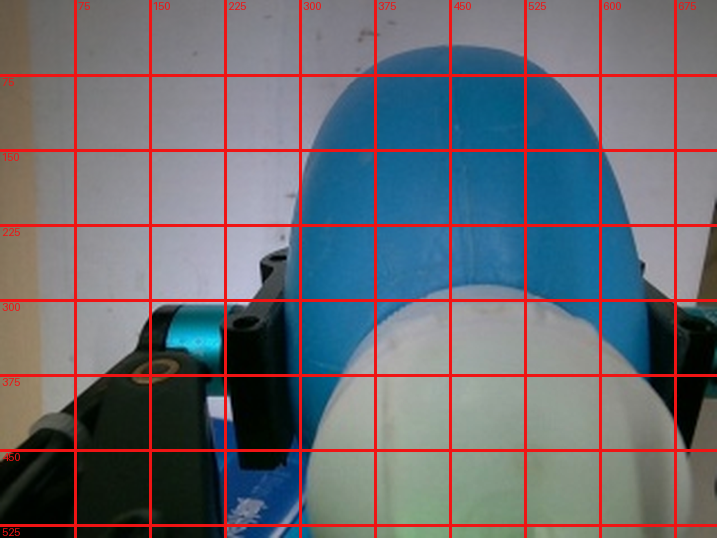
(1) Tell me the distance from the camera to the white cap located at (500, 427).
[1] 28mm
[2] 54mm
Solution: [2]
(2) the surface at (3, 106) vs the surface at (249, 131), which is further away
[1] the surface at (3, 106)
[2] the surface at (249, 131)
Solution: [1]
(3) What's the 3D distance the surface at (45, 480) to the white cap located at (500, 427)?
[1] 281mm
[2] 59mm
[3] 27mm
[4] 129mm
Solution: [2]
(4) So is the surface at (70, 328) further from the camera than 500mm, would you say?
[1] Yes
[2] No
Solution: [2]
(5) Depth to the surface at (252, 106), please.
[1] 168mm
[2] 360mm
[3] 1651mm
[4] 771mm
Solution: [2]
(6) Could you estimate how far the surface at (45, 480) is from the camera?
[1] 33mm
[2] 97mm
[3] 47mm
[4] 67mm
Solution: [4]
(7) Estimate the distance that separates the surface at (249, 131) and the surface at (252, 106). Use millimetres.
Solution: 17mm
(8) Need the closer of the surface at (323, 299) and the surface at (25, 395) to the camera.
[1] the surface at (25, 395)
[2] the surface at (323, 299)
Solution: [2]
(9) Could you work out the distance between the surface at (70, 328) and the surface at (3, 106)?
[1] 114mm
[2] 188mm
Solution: [2]
